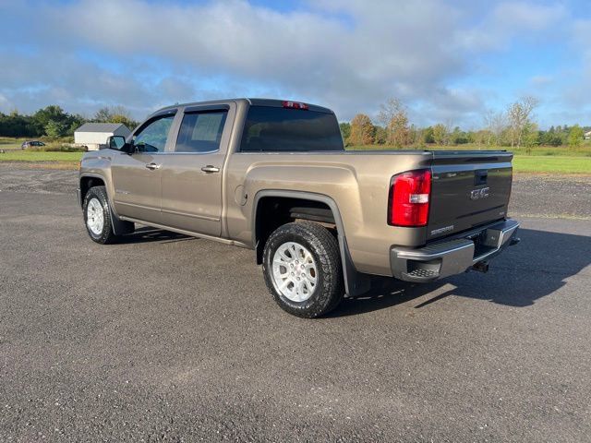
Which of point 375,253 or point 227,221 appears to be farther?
point 227,221

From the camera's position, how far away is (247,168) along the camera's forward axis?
431 cm

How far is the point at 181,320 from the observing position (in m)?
3.89

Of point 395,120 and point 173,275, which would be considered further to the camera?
point 395,120

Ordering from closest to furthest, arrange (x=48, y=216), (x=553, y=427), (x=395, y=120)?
(x=553, y=427), (x=48, y=216), (x=395, y=120)

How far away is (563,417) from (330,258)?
74.2 inches

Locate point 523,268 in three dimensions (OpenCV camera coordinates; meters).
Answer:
(2.84, 0.58, 5.51)

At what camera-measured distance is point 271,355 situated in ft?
10.8

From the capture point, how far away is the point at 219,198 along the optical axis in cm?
464

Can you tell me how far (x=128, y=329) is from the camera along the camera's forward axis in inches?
146

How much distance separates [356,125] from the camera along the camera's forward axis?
98.1 feet

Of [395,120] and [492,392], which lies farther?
[395,120]

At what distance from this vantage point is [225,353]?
3311mm

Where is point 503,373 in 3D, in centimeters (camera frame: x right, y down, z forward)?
(145, 106, 307)

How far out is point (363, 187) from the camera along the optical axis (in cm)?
340

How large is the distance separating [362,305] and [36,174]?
21.0 meters

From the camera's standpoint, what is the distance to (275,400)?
8.94ft

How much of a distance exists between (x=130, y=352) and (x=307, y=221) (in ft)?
5.92

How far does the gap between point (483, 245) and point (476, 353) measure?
1154 mm

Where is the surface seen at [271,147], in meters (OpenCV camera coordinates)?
(-0.26, -0.83, 4.90)

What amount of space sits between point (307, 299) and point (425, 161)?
158 cm

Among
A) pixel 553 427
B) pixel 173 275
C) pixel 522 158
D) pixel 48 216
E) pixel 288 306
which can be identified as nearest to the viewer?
pixel 553 427

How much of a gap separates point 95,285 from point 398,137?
3527 cm
